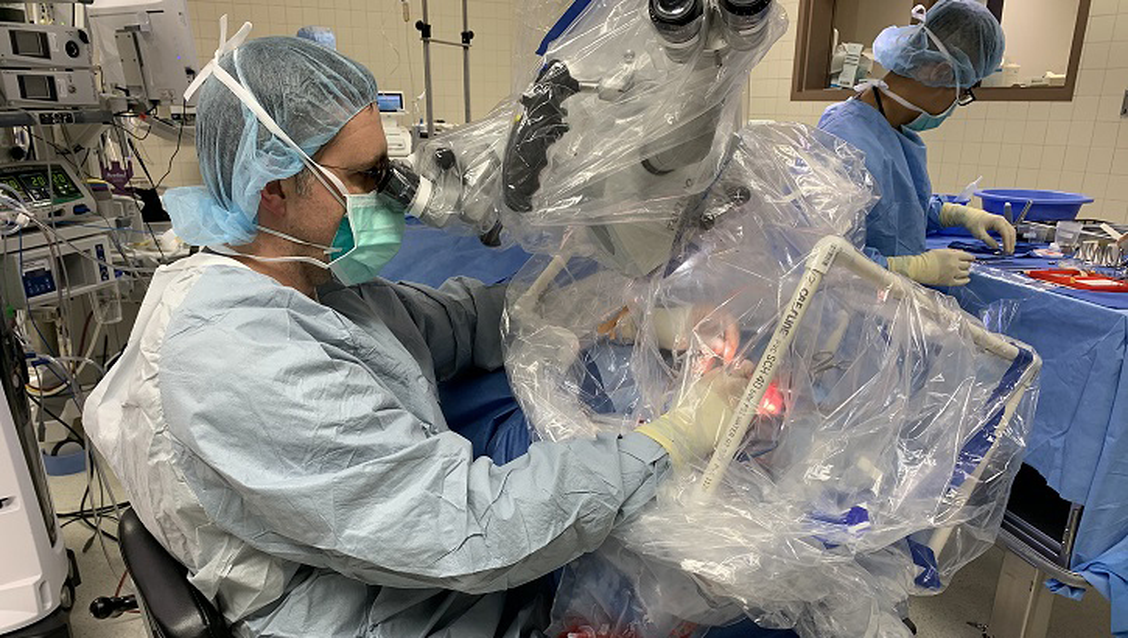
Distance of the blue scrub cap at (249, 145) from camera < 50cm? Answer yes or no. no
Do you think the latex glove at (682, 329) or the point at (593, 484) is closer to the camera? point at (593, 484)
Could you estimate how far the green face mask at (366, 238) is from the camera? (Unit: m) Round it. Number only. 0.91
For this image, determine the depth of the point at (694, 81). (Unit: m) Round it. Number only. 0.81
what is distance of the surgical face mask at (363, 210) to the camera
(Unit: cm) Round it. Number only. 90
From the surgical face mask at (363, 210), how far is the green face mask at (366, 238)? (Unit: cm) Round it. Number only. 3
